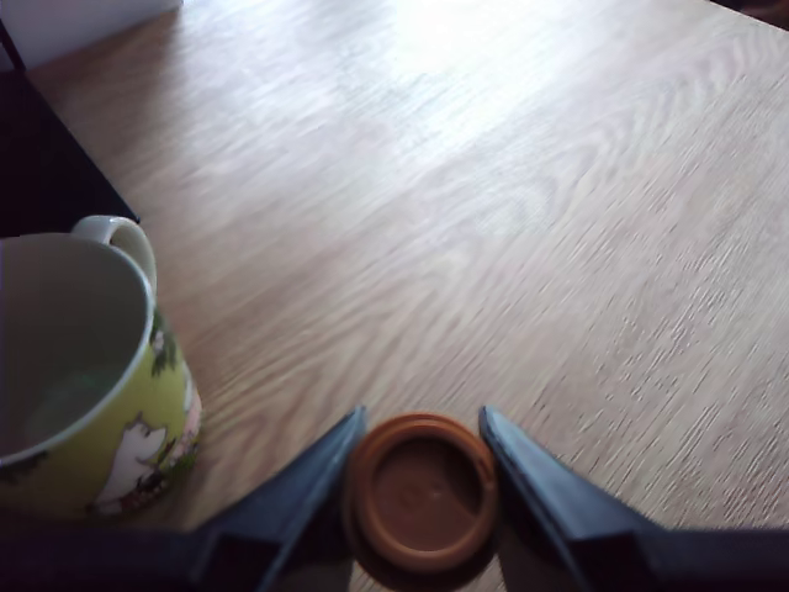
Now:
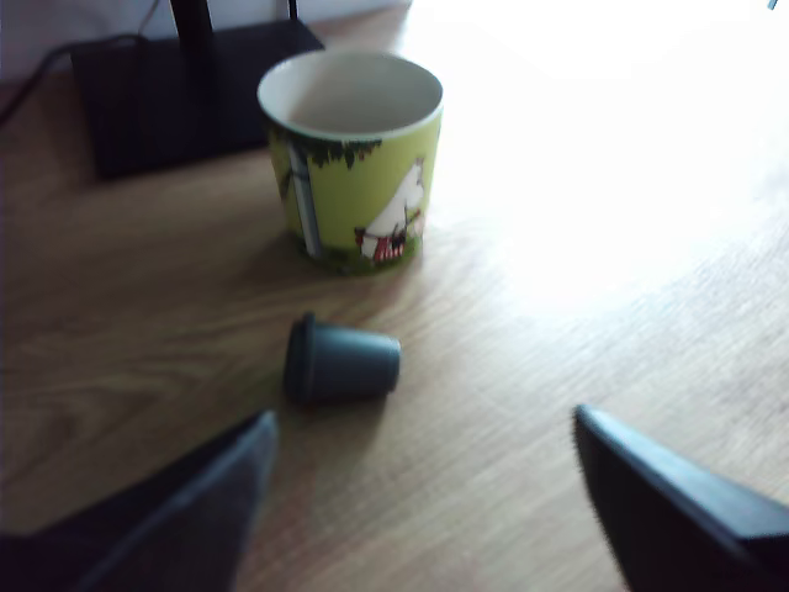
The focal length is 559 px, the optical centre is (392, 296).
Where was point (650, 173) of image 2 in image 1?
[474, 256]
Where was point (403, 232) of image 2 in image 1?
[155, 474]
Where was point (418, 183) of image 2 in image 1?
[148, 434]
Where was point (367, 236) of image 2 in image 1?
[101, 505]
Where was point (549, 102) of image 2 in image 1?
[353, 158]
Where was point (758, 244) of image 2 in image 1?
[599, 349]
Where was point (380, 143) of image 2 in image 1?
[45, 454]
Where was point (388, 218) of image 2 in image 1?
[121, 482]
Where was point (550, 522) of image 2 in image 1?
out of view
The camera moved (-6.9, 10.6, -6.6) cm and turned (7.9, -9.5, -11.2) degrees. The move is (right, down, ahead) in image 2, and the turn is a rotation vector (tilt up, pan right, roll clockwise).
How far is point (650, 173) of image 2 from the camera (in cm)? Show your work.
Same point in image 1: (474, 256)
Lens distortion: small
Without the rotation = (474, 256) rotated by (-7.9, 9.5, 11.2) degrees = (571, 360)
Shift in y = 360 - 173 = 187 px
Pixels from centre = 360 - 296 = 64 px
Depth = (focal length * move down - pixels from centre * move ahead) / shift = (559 * 10.6 - 64 * (-6.6)) / 187 = (5925.4 - (-422.4)) / 187 = 6347.8 / 187 = 33.9 cm
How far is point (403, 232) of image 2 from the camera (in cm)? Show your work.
Same point in image 1: (155, 474)
Lens distortion: small
Without the rotation = (155, 474) rotated by (-7.9, 9.5, 11.2) degrees = (213, 508)
Shift in y = 508 - 232 = 276 px
Pixels from centre = 508 - 296 = 212 px
Depth = (focal length * move down - pixels from centre * move ahead) / shift = (559 * 10.6 - 212 * (-6.6)) / 276 = (5925.4 - (-1399.2)) / 276 = 7324.6 / 276 = 26.5 cm
